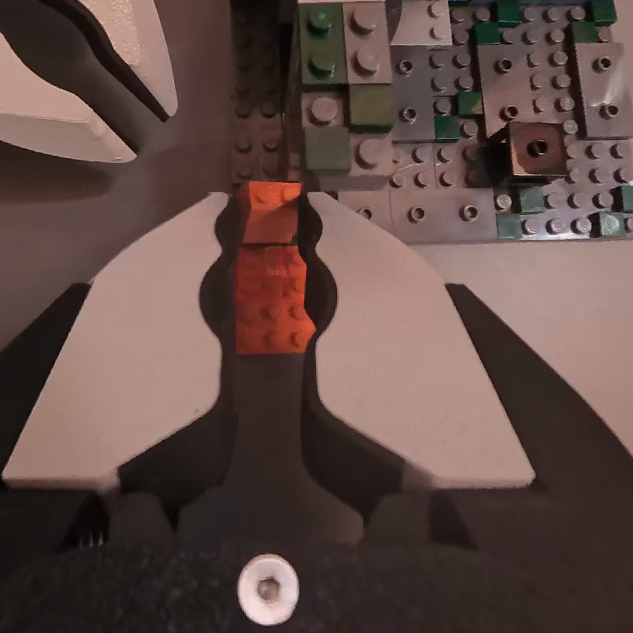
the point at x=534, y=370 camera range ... 84 mm
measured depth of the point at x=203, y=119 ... 154 mm
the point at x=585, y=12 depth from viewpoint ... 165 mm
